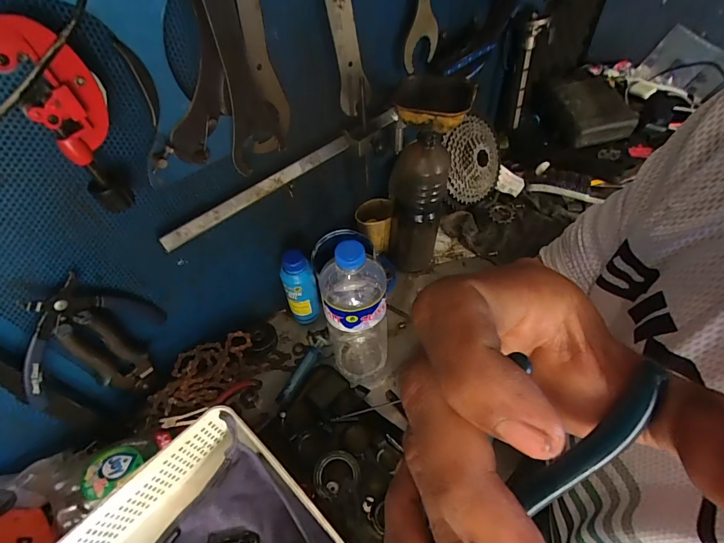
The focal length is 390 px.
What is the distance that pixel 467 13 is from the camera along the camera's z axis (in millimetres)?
598

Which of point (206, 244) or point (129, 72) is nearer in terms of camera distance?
point (129, 72)

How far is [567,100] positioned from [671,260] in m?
0.690

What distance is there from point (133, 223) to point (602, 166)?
81.3cm

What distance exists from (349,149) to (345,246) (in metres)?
0.203

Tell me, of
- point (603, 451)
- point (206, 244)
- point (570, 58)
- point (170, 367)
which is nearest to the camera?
point (603, 451)

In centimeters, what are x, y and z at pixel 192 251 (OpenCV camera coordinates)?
(-20.9, -2.5, 47.7)

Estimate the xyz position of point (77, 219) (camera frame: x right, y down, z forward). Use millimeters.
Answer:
(-266, -49, 362)

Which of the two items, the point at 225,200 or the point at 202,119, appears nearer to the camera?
the point at 202,119

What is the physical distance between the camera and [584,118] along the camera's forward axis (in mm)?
760

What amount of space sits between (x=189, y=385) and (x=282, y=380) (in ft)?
0.428

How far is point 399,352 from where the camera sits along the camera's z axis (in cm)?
61.3

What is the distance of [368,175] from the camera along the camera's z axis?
59.6cm

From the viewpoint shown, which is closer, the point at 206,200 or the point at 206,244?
the point at 206,200

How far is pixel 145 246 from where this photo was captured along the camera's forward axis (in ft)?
1.390

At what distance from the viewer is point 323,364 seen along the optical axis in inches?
23.86

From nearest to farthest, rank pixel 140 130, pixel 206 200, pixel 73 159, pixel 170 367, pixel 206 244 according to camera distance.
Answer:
pixel 73 159, pixel 140 130, pixel 206 200, pixel 206 244, pixel 170 367

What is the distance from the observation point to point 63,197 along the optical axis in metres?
0.341

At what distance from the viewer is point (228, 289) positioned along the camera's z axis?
22.68 inches

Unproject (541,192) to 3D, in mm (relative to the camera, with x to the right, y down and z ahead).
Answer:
(369, -164, 798)

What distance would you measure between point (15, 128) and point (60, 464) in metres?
0.398

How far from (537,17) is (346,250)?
57.2 centimetres

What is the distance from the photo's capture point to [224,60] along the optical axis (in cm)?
36.2
